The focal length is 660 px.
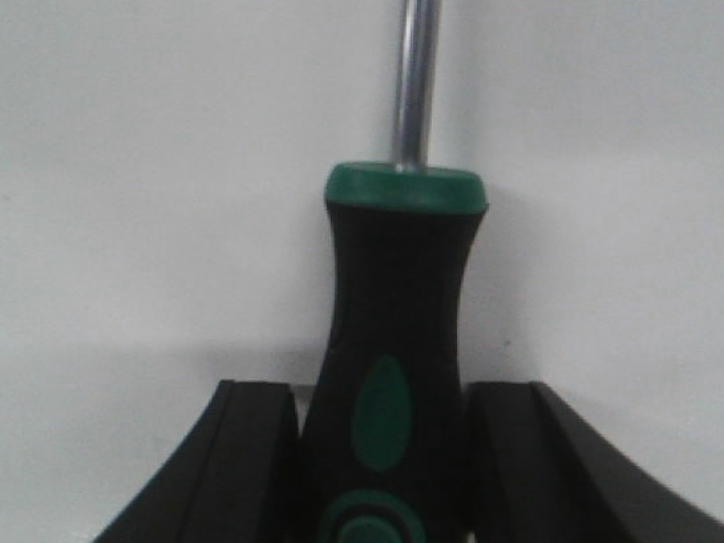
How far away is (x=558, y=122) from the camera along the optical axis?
11.6cm

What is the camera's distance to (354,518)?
97 millimetres

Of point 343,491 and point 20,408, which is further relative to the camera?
point 20,408

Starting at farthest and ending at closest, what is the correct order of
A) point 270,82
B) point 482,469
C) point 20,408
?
point 20,408
point 270,82
point 482,469

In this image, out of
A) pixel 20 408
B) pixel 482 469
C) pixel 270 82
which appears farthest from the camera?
pixel 20 408

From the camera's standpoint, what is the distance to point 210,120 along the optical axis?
11.8cm

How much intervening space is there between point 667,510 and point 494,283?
0.173 feet

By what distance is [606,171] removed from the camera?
0.12m

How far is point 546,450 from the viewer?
0.09 meters

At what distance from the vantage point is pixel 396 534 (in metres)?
0.10

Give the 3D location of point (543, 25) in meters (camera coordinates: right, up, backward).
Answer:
(0.031, 0.042, -0.111)

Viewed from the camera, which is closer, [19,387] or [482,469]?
[482,469]

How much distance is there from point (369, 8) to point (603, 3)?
4.0cm

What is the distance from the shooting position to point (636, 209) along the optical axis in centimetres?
12.0

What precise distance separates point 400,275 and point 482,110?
0.120ft

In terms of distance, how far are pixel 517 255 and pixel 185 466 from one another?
66mm

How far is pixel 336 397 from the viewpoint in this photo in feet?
0.33

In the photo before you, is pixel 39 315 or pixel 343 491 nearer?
pixel 343 491

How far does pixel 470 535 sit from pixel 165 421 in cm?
6.1

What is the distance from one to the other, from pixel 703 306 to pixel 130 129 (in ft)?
0.36

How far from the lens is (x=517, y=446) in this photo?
0.09m

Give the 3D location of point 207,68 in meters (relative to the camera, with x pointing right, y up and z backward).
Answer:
(-0.027, 0.036, -0.116)

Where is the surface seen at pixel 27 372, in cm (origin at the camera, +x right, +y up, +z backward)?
(-6.5, -2.0, -13.2)
